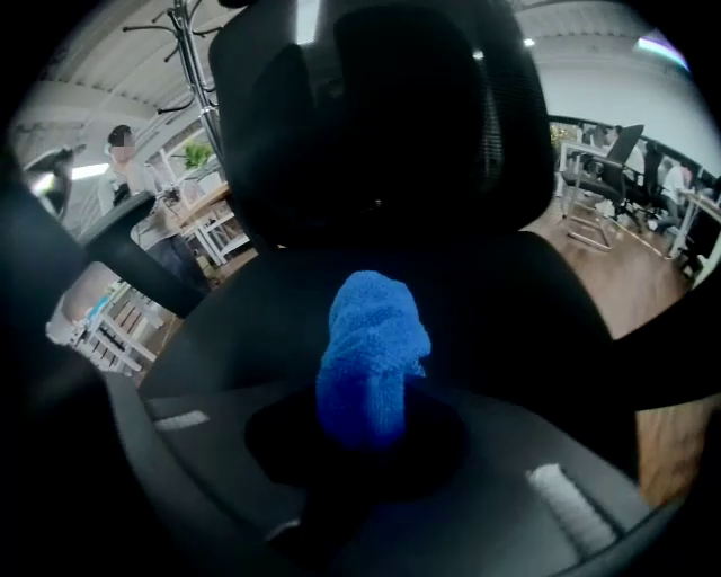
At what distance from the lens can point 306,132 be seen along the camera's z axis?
0.156 meters

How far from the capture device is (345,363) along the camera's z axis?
0.233 ft

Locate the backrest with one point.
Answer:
(372, 125)

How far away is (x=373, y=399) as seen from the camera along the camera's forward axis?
0.066 meters

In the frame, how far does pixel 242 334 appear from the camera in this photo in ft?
0.533

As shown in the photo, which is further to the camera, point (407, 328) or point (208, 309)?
point (208, 309)

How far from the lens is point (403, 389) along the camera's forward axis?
7.4 cm

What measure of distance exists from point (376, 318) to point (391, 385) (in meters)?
0.032

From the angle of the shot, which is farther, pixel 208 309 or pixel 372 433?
pixel 208 309

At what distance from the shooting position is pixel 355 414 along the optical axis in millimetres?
66

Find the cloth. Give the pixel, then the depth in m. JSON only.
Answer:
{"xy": [372, 358], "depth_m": 0.070}

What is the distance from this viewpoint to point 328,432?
0.222ft

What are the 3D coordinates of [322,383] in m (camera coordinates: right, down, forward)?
(-0.019, 0.046, 0.073)

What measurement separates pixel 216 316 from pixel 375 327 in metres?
0.242

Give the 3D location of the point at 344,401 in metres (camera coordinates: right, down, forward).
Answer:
(-0.009, 0.052, 0.068)

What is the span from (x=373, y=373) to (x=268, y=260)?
11.70 inches

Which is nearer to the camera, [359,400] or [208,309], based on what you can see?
[359,400]

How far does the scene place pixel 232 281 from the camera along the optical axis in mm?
260
